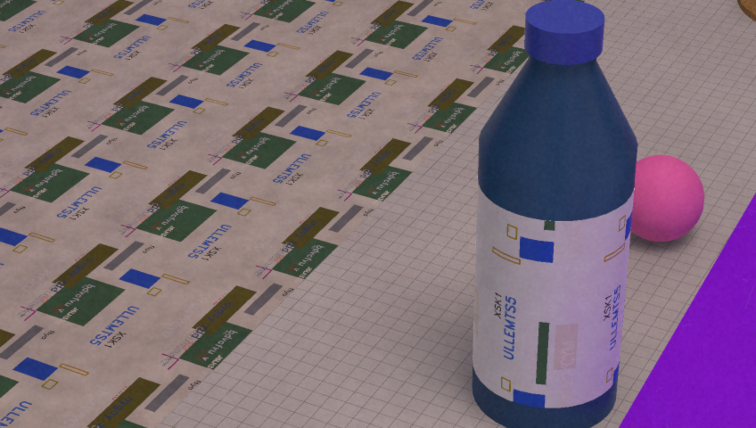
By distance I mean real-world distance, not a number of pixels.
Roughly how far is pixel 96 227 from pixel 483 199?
1.928 metres

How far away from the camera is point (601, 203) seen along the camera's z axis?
2.114 feet

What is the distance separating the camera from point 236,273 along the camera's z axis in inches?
95.49

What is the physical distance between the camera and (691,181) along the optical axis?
80.5 centimetres

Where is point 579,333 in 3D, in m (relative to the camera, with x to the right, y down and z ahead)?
(0.081, 0.048, 0.674)

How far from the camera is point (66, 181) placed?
104.34 inches

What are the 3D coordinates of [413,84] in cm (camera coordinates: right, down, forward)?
(6.2, -22.8, 292.1)

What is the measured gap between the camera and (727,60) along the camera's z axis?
994 mm

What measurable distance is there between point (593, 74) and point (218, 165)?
6.827ft

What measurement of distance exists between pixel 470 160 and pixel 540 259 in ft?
0.807

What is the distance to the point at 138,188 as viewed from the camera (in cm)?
263.0

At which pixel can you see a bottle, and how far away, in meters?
(553,231), 0.647 meters

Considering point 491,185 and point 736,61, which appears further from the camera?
point 736,61

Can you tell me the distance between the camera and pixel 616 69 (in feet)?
3.230

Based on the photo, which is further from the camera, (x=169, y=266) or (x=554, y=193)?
(x=169, y=266)

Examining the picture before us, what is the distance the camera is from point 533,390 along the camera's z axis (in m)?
0.689

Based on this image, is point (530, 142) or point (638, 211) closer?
point (530, 142)

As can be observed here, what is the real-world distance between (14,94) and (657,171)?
2.243 meters
